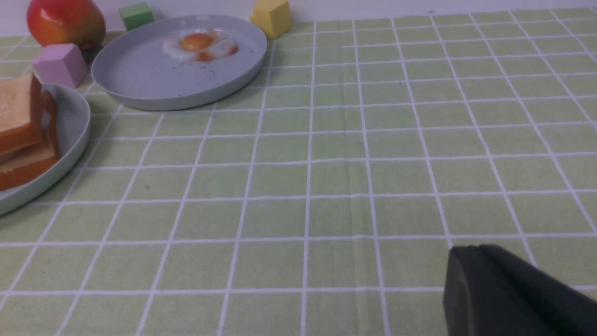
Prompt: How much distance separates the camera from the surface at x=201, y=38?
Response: 505 millimeters, roughly.

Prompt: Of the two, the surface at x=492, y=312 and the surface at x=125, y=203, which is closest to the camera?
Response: The surface at x=492, y=312, I think.

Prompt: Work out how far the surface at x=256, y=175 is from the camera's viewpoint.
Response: 344 millimeters.

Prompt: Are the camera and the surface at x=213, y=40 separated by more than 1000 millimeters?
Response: no

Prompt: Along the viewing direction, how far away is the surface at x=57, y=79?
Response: Roughly 457 millimeters from the viewpoint.

